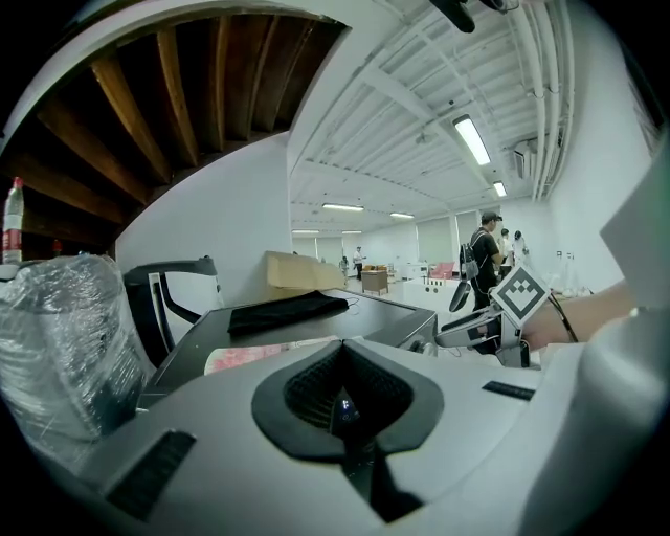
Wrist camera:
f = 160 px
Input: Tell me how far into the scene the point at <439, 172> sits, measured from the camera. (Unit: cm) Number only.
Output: 249.3
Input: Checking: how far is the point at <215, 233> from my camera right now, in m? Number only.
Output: 1.177
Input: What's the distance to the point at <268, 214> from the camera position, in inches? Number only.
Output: 57.3
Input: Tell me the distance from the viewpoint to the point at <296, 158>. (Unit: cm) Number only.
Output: 178.5
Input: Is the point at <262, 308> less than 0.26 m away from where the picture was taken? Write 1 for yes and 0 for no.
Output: 0
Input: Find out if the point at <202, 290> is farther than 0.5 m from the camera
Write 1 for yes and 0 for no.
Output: 1
